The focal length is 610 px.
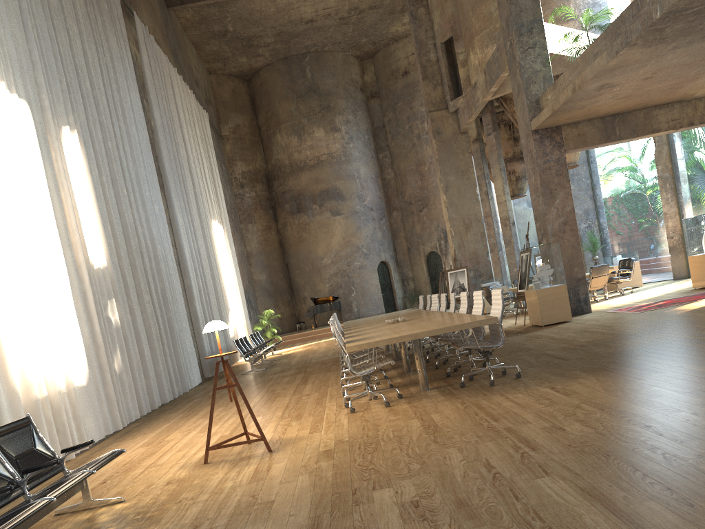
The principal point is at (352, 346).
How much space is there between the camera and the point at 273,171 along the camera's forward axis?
2643 centimetres

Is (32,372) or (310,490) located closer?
(310,490)

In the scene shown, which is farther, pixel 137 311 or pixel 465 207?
pixel 465 207

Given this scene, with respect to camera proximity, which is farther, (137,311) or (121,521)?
(137,311)

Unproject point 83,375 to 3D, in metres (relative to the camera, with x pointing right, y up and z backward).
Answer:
(-3.41, -0.36, -7.67)

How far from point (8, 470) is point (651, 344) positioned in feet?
22.2

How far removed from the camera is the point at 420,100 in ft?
83.5

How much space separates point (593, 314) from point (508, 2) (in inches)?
254

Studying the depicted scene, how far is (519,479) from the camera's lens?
357 centimetres

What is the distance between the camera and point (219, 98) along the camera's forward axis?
25400 millimetres

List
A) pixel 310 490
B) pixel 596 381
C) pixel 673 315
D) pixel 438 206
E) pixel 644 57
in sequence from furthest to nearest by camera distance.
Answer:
pixel 438 206 > pixel 673 315 > pixel 644 57 > pixel 596 381 > pixel 310 490

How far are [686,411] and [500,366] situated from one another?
2.72m

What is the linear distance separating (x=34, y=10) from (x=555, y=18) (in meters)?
11.8

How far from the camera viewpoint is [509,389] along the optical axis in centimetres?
626

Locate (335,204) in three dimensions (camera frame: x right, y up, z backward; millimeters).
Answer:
(-710, 5953, -25476)

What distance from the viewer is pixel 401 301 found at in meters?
27.1

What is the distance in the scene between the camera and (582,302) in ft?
41.0

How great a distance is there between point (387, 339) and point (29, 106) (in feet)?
17.9

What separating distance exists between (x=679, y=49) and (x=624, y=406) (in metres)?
6.78

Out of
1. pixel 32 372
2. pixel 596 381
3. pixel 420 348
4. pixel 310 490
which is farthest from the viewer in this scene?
pixel 420 348

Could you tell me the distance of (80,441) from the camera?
7210 mm

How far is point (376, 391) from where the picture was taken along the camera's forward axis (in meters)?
6.92

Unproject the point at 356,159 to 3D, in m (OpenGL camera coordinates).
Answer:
(0.19, 7.96, -25.78)
